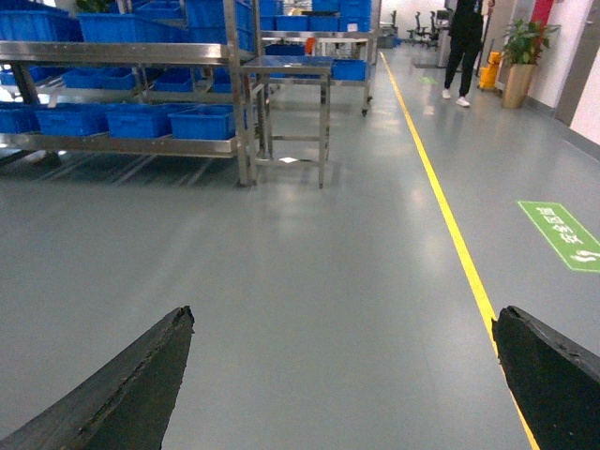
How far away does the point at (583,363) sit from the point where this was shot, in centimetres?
approx. 7.7 centimetres

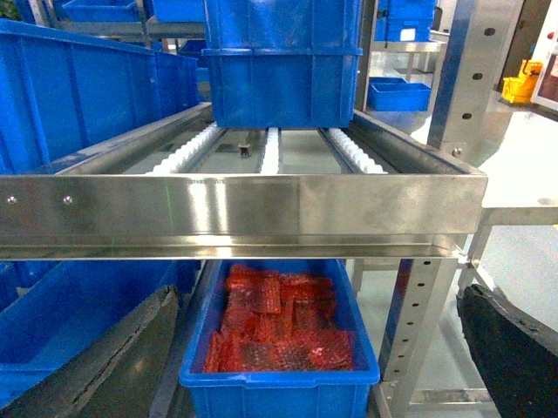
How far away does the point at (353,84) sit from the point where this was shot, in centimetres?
approx. 79.3 centimetres

